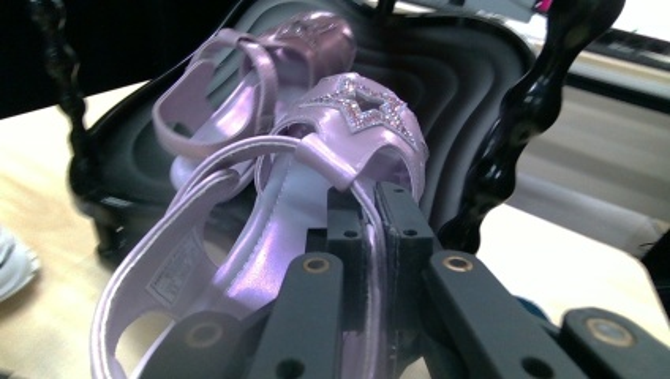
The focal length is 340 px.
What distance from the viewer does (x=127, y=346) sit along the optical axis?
0.25 meters

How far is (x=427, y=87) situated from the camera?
0.899 ft

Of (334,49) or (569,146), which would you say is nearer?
(334,49)

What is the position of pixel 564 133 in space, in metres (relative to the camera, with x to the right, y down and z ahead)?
(0.902, -0.218, 1.336)

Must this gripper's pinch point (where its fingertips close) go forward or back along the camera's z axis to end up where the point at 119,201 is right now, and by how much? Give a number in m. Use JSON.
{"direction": "forward", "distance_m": 0.098}

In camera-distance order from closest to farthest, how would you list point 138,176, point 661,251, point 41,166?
point 138,176, point 41,166, point 661,251

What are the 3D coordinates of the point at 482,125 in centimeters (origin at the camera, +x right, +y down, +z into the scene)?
(10.8, -4.6, 24.9)

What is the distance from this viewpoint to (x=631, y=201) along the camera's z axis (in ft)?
4.48

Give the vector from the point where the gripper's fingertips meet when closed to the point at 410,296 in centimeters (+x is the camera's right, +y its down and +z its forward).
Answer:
(0.9, 1.9, -3.2)

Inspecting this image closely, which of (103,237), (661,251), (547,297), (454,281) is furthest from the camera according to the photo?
(661,251)

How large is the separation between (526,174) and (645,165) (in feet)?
1.28

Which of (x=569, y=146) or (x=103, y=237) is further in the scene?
(x=569, y=146)

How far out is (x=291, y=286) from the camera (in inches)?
2.54

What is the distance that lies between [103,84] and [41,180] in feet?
4.05

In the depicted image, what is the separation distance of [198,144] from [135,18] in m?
1.53

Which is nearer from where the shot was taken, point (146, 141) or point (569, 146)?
point (146, 141)

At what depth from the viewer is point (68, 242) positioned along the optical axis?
12.24 inches

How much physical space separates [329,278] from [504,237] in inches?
16.32

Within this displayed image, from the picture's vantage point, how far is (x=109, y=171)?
0.781ft

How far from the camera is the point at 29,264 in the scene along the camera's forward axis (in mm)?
269

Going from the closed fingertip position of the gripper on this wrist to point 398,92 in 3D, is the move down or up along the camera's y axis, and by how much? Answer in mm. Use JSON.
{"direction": "up", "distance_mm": 84}

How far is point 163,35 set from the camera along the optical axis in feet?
4.84

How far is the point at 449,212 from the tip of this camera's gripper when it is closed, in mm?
124

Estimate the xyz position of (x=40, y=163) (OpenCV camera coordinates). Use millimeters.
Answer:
(-336, -29, 389)

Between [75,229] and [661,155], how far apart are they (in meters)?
1.70

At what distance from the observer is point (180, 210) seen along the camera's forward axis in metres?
0.12

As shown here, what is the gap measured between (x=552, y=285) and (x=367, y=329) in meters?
0.37
